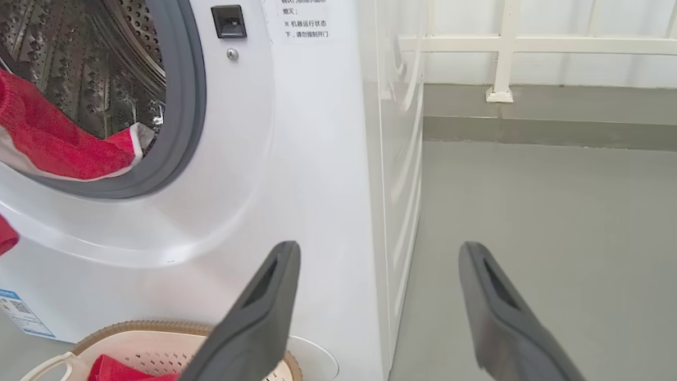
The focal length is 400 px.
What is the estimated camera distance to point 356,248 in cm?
35.2

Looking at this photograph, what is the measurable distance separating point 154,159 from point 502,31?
87.1 centimetres

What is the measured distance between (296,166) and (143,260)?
9.62 inches

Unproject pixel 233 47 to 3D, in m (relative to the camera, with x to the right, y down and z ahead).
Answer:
(-0.076, -0.104, 0.296)

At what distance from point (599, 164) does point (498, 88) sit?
0.311m

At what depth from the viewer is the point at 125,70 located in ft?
2.316

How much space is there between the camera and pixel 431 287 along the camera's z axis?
2.101ft

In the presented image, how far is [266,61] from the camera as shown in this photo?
0.293 meters

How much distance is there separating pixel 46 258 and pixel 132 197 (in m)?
0.171

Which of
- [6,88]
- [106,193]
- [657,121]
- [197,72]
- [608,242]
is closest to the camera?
[6,88]

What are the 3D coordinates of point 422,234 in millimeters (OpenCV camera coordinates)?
(156, 84, 741)

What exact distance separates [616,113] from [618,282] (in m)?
0.544

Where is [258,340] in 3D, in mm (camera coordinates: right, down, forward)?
(-15, 28, 75)

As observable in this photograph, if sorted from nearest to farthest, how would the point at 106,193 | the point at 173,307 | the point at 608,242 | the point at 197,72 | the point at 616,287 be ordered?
the point at 197,72
the point at 106,193
the point at 173,307
the point at 616,287
the point at 608,242

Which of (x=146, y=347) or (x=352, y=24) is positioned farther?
(x=146, y=347)

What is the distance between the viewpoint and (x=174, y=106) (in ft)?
1.105

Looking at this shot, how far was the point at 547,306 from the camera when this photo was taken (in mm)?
583

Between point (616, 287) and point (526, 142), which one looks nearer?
point (616, 287)

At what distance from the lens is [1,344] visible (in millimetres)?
666

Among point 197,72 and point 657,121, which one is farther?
point 657,121

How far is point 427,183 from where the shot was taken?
0.870 meters

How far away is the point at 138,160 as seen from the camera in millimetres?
382

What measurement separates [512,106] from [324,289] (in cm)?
84.1
